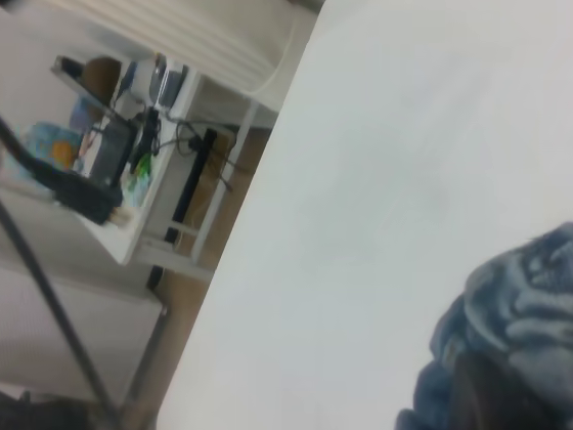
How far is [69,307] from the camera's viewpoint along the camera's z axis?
8.731 ft

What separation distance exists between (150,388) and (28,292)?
2.230 feet

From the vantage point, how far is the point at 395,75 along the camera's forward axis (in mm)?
573

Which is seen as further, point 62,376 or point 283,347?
point 62,376

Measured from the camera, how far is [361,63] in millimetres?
632

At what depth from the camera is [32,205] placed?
265.7 cm

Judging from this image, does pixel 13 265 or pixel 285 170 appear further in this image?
pixel 13 265

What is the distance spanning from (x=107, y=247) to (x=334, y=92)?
114.9 cm

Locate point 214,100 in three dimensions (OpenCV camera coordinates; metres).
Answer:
(-0.190, -0.300, 1.642)

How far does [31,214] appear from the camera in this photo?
105.11 inches

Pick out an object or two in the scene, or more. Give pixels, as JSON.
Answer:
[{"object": "gathered waistband", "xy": [536, 315]}]

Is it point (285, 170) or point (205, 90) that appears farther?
point (205, 90)

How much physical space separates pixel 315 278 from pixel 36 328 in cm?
238.1

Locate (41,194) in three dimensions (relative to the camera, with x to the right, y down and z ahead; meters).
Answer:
(-1.042, -0.089, 2.650)

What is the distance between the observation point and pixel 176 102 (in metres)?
1.581

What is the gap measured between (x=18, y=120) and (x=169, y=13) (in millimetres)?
1922

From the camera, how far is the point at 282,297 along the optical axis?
60.9cm

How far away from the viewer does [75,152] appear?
2.377 m
